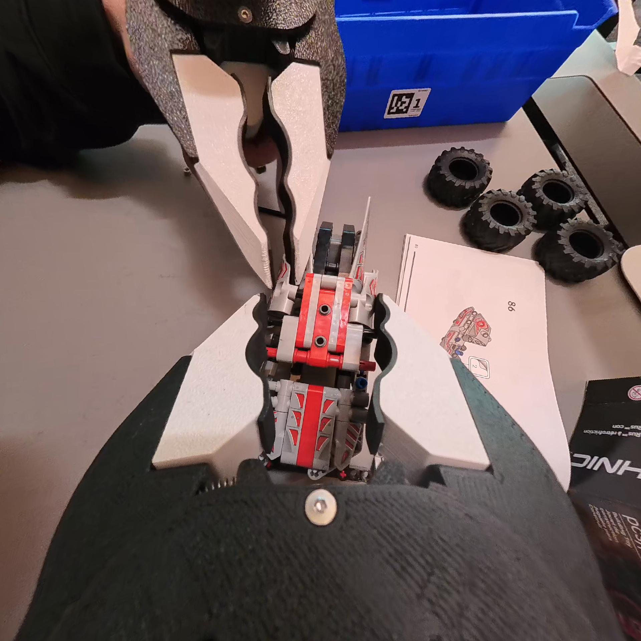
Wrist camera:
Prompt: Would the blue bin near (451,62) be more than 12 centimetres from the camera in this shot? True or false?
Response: true

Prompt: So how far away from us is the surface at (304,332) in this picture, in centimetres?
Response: 13.1 centimetres

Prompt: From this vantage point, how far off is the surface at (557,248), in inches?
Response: 9.1 inches

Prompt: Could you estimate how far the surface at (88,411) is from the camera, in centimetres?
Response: 19.9 centimetres

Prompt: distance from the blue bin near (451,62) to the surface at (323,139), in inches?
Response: 8.3 inches

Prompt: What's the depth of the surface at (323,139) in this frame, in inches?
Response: 5.2 inches

